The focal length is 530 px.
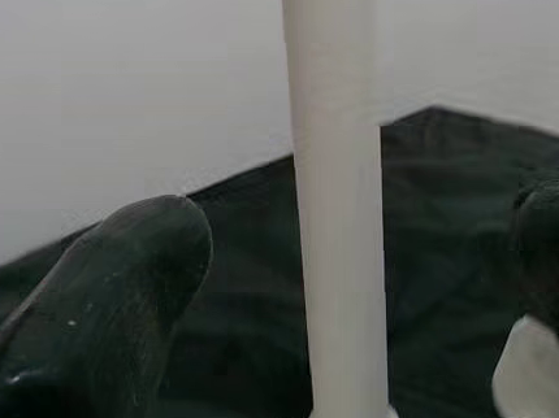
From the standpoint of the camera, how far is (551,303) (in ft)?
0.275

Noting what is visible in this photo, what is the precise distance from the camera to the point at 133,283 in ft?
0.233

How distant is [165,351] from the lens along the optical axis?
83 mm

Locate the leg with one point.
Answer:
(337, 200)

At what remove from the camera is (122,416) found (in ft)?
0.221

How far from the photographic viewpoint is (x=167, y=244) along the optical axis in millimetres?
81

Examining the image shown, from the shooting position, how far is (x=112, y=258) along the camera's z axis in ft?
0.236

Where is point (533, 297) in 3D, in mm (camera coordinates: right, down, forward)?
(45, 16, 91)

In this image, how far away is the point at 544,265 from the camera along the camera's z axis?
3.37 inches

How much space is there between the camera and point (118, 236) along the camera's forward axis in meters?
0.076

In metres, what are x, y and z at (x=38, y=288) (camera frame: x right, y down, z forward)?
(-0.031, 0.010, 0.070)
